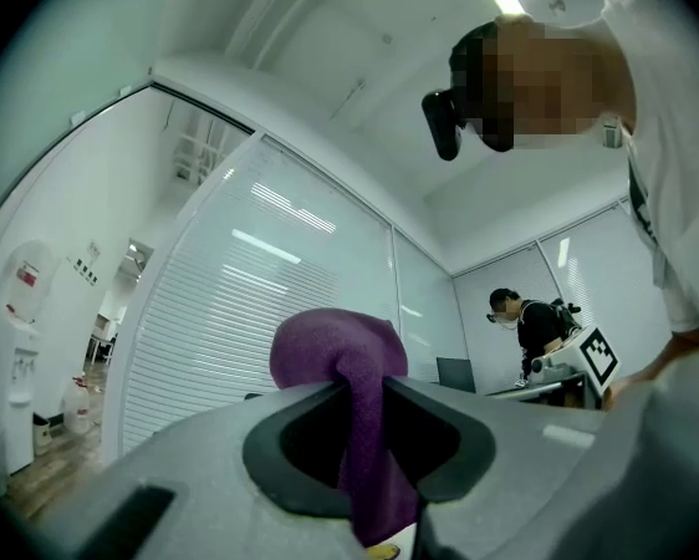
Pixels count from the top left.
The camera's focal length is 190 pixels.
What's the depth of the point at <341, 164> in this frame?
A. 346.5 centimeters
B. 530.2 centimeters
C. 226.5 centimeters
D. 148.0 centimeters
D
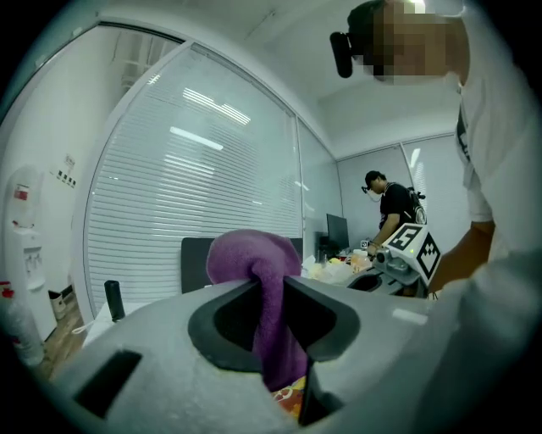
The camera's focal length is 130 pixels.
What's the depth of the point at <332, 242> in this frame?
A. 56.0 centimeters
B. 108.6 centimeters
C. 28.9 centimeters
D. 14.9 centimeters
B
